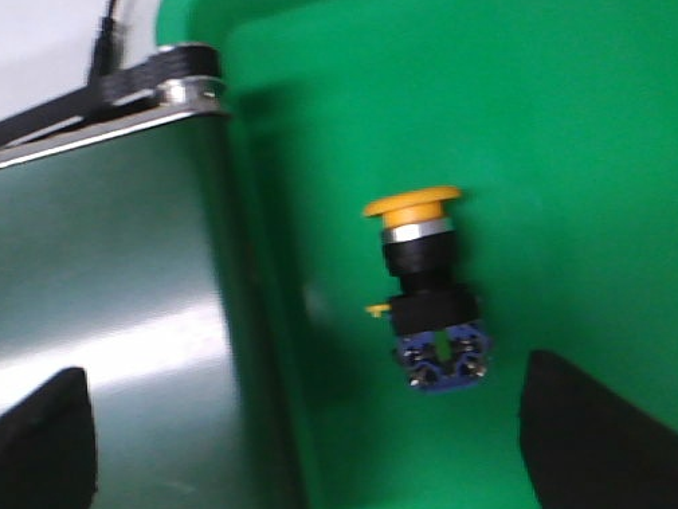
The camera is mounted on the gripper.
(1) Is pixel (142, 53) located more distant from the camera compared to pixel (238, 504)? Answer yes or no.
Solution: Yes.
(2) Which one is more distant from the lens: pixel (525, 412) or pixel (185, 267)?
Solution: Pixel (185, 267).
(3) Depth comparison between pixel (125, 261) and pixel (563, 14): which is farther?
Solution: Pixel (563, 14).
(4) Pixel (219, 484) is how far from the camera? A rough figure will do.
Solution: 21 cm.
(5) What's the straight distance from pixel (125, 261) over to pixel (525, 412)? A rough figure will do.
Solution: 15 cm.
